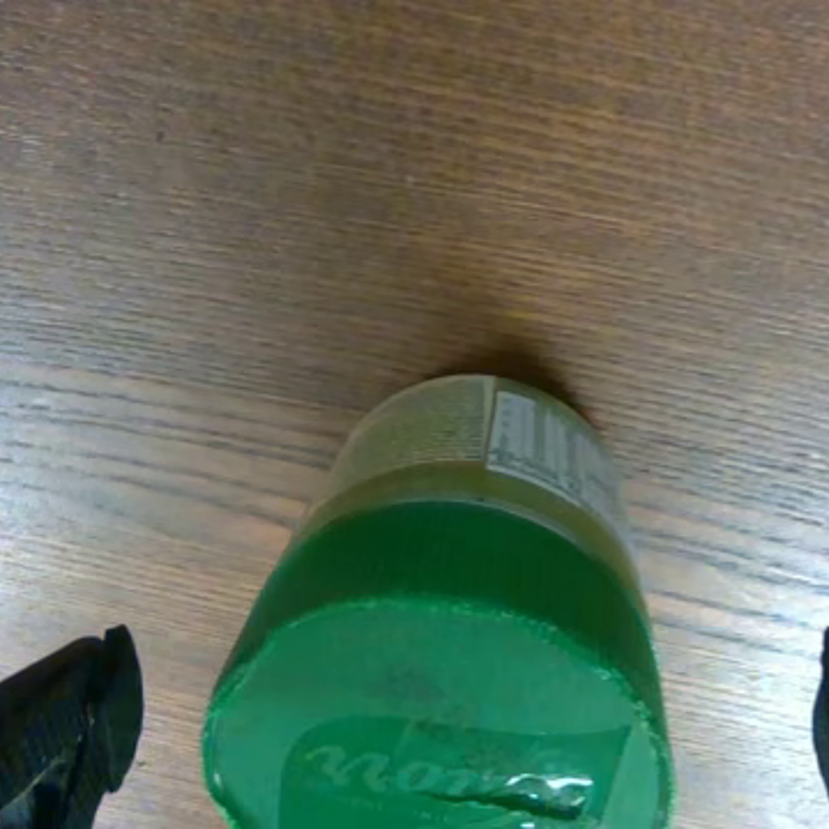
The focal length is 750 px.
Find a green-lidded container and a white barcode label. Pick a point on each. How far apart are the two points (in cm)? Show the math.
Green-lidded container: at (436, 701), depth ~ 9.6 cm
White barcode label: at (544, 450), depth ~ 13.1 cm
Offset across the image ~ 3.5 cm
Depth offset = 13.1 - 9.6 = 3.5 cm
Straight-line distance = sqrt(offset across the image**2 + depth offset**2) = sqrt(3.5**2 + 3.5**2) = 4.9 cm
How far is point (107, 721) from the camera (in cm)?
9.7
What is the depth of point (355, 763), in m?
0.100
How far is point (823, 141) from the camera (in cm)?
14.2
